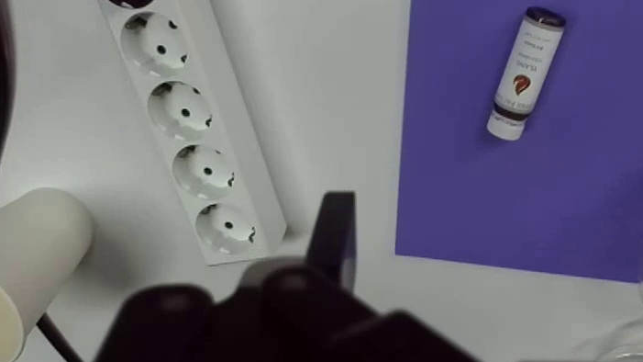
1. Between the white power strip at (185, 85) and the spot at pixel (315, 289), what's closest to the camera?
The spot at pixel (315, 289).
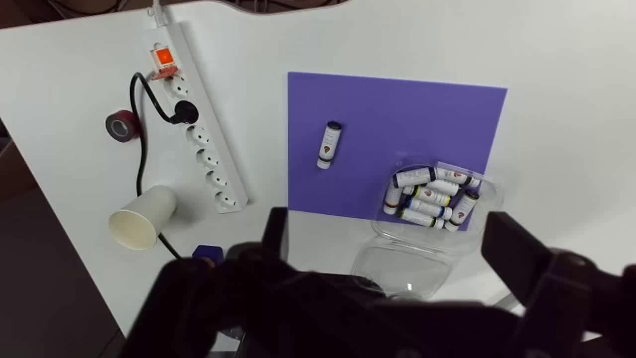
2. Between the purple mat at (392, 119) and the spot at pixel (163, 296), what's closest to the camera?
The spot at pixel (163, 296).
